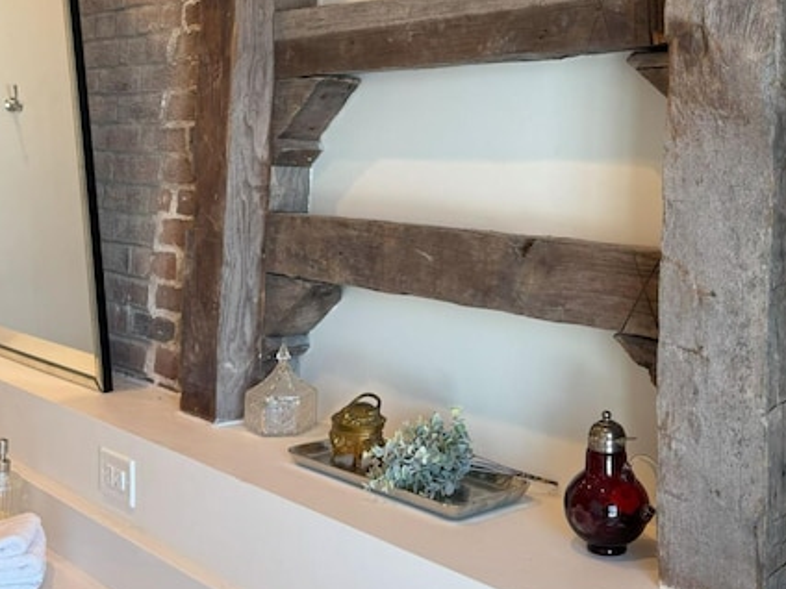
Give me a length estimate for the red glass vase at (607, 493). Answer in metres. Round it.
0.16 m.
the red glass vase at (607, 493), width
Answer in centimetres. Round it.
9 cm.
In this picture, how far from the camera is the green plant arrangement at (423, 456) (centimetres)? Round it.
189 cm.
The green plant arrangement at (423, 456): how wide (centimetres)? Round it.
13 cm.
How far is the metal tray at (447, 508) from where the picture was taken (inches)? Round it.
72 in.
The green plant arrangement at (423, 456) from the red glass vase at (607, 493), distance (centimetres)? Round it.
28 cm.
